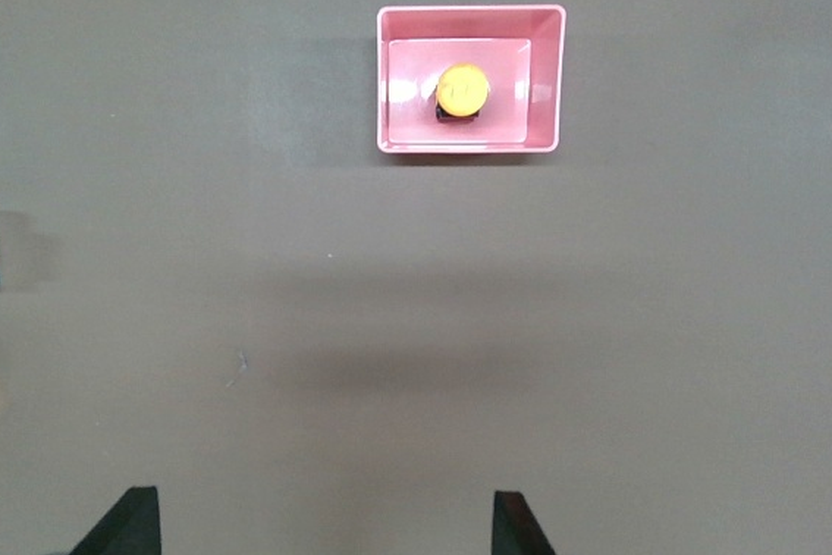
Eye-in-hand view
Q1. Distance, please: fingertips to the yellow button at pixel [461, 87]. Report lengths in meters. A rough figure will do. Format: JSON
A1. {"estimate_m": 0.35}

